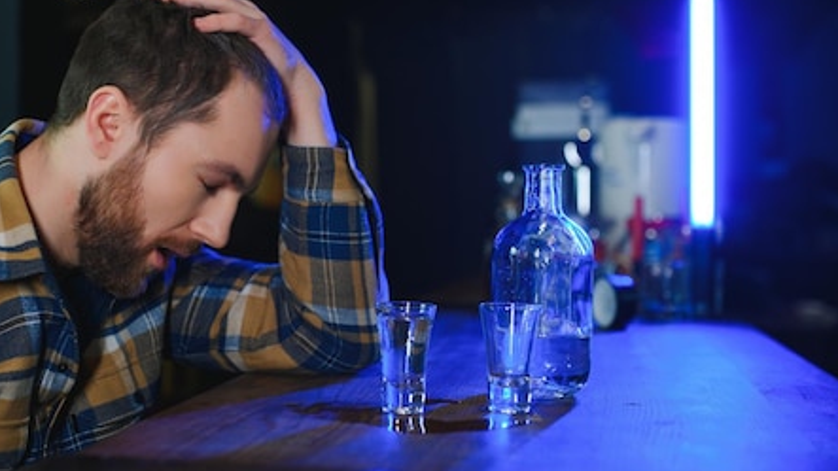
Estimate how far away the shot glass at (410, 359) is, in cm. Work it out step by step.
Edges: (407, 301), (395, 431)
Physical size ≈ 14.5 cm
Size in pixels = √((407 - 395)² + (431 - 301)²) = 131 px
Focal length ≈ 1140 px
Depth = focal length · physical size / size in pixels = 1140 · 14.5 / 131 = 126.2 cm
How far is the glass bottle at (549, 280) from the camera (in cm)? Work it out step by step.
Edges: (542, 164), (542, 399)
Physical size ≈ 32.7 cm
Size in pixels = 399 - 164 = 235 px
Depth = focal length · physical size / size in pixels = 1140 · 32.7 / 235 = 158.6 cm
